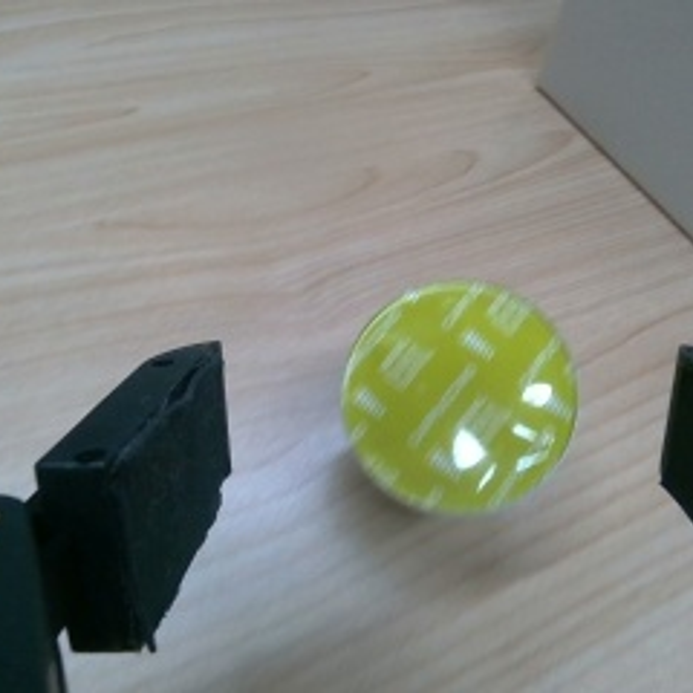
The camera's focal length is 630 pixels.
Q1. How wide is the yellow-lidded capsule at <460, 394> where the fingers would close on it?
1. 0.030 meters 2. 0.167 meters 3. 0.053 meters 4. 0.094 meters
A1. 3.

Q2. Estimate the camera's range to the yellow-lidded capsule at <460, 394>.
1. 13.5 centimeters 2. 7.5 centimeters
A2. 1.

